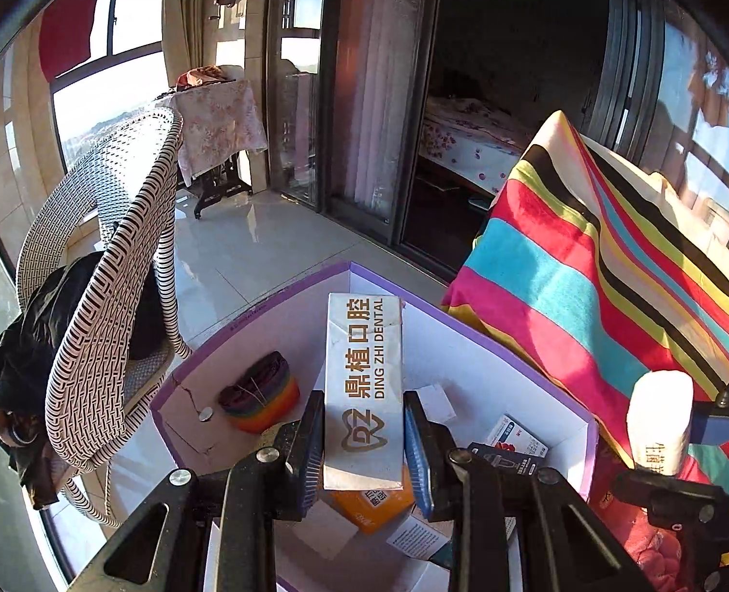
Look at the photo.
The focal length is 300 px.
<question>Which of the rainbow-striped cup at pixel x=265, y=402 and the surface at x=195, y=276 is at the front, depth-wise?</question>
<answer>the rainbow-striped cup at pixel x=265, y=402</answer>
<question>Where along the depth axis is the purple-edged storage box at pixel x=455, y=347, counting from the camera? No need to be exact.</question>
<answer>~0.27 m</answer>
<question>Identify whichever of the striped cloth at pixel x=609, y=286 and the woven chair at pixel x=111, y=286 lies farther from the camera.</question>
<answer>the striped cloth</answer>
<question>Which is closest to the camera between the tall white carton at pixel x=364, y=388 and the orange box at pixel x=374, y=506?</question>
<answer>the tall white carton</answer>
